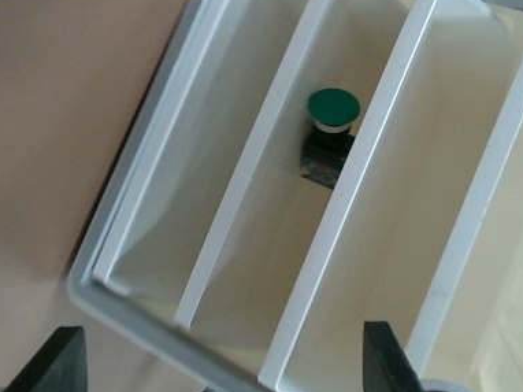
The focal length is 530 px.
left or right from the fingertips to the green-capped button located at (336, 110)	right
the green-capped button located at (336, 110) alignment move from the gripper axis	0.063 meters right, 0.064 meters up
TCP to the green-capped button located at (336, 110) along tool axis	0.218 meters
